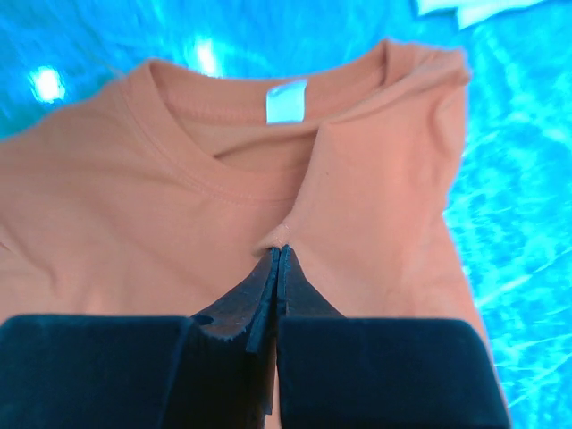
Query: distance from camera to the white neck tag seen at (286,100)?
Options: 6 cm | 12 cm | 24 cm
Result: 24 cm
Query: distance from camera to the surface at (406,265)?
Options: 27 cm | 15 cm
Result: 27 cm
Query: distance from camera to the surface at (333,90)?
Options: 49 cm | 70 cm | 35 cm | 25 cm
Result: 25 cm
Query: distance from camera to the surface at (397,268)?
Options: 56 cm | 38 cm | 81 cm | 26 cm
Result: 26 cm
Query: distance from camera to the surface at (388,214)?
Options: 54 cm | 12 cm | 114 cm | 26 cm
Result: 26 cm
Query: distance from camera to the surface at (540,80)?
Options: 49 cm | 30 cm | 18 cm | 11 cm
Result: 30 cm
